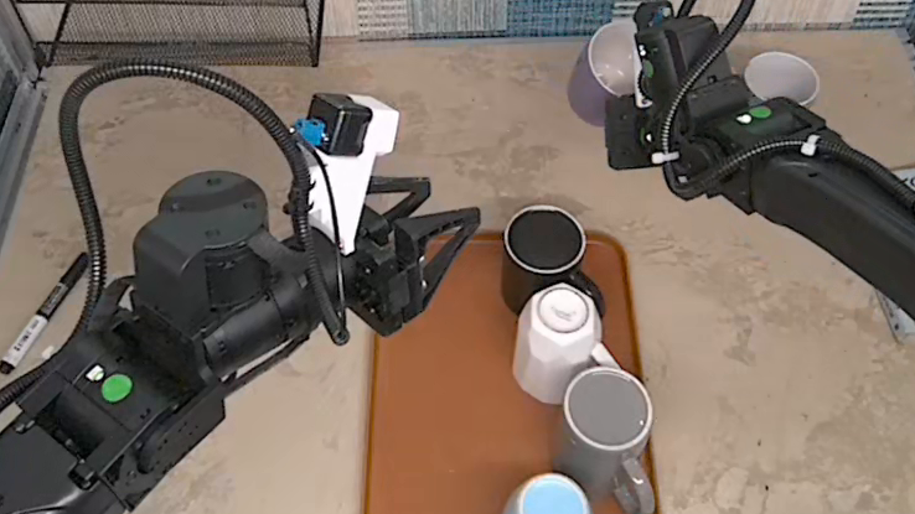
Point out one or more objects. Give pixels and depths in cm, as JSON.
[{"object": "grey mug", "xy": [608, 413], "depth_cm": 79.3}, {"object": "white mug", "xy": [559, 326], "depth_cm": 84.8}, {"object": "black mug", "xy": [543, 243], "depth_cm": 92.2}]
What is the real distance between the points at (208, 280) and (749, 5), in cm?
45.4
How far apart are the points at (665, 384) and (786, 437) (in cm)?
12.1
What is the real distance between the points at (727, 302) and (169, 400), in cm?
66.8
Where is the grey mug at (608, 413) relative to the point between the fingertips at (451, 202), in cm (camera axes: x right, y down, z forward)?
13.3, 18.7, 13.6
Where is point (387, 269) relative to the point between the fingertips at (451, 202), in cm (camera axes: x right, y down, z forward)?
-3.9, 3.3, -9.4
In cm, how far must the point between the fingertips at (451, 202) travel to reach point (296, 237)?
13.3
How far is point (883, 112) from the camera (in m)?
1.15
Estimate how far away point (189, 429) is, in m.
0.50
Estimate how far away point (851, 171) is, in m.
0.61
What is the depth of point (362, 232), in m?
0.58
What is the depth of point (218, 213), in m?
0.50
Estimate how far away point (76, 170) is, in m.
0.54
